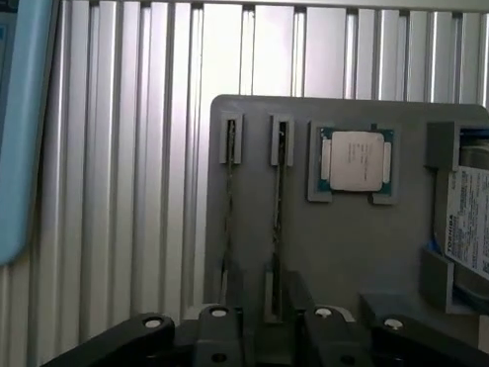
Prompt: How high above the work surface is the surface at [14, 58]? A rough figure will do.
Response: 4 cm

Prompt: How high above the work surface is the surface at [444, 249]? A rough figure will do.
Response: 3 cm

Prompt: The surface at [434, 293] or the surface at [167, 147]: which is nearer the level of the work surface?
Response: The surface at [167, 147]

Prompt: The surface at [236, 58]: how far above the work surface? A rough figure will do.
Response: 0 cm

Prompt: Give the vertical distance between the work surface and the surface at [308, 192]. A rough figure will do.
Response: 2 cm

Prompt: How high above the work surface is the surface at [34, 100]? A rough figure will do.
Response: 3 cm

